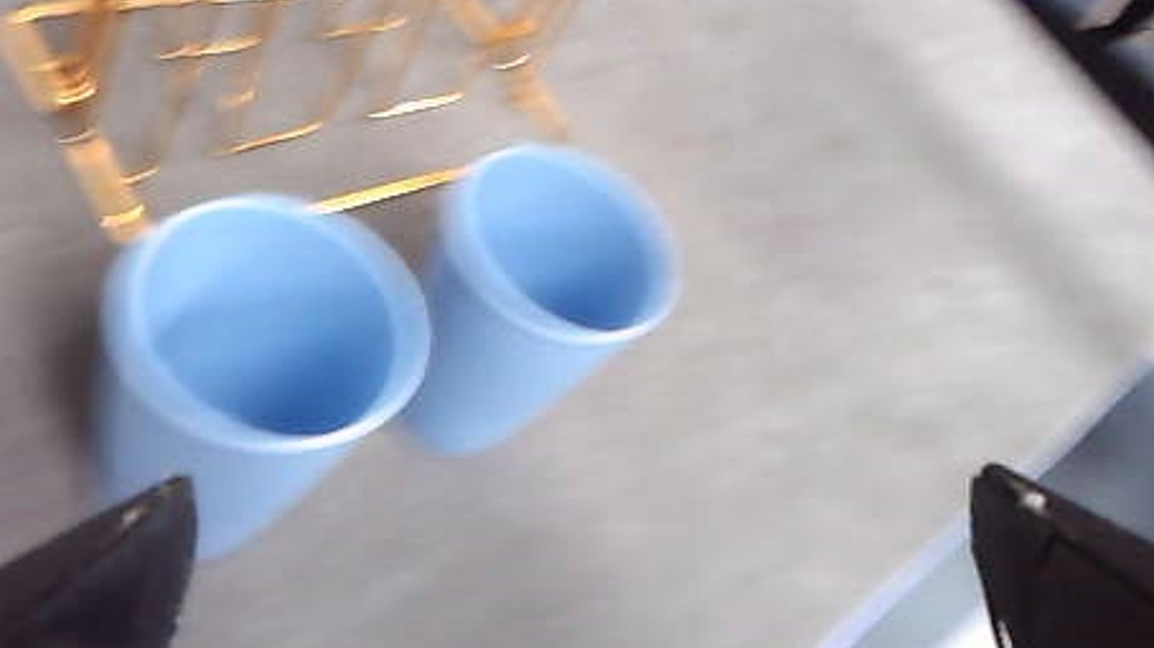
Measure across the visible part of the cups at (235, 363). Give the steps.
Actual size: about 8.1 cm
Edges: (135, 245), (327, 472)
Size in pixels = sqrt((327 - 135)^2 + (472 - 245)^2) = 297 px
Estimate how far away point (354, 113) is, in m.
0.534
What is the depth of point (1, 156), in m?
0.433
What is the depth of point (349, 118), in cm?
53.1
